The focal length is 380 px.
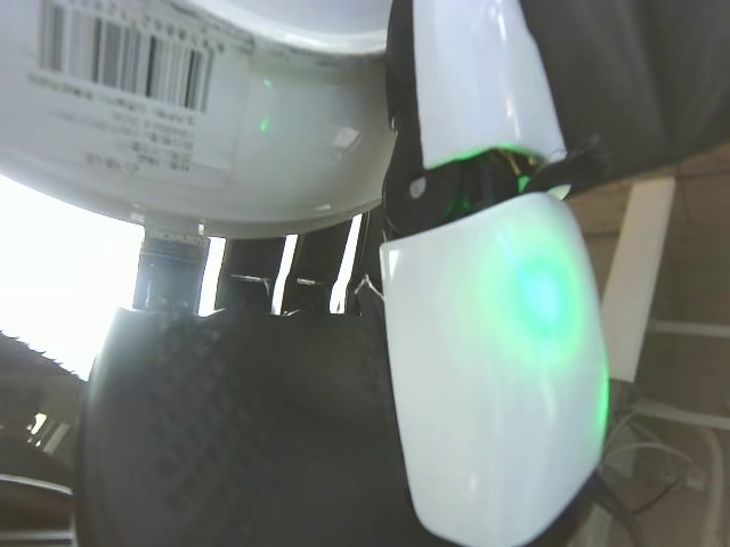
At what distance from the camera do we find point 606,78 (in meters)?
0.724

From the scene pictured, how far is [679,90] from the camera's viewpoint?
72.6 centimetres

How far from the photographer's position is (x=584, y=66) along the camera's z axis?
710 millimetres

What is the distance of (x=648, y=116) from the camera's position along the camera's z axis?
0.779m

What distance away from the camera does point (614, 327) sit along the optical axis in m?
1.715

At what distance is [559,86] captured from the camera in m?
0.742

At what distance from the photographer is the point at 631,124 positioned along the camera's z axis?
0.799 m

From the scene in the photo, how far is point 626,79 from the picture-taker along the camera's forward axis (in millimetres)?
723

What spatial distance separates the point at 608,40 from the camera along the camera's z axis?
2.193 ft
